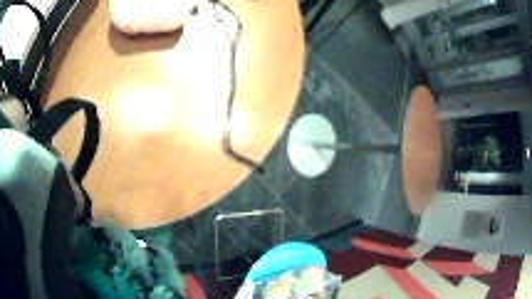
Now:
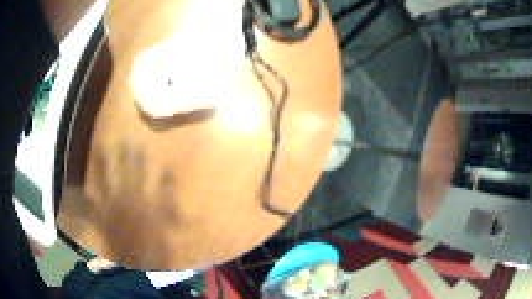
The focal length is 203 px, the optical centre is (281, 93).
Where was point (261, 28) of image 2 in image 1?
out of view
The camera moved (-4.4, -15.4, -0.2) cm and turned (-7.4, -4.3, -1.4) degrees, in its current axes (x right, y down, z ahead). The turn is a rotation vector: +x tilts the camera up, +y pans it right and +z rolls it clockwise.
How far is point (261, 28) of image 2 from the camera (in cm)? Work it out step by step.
Match in image 1: out of view, so can't triangulate
Depth ≈ 32.6 cm
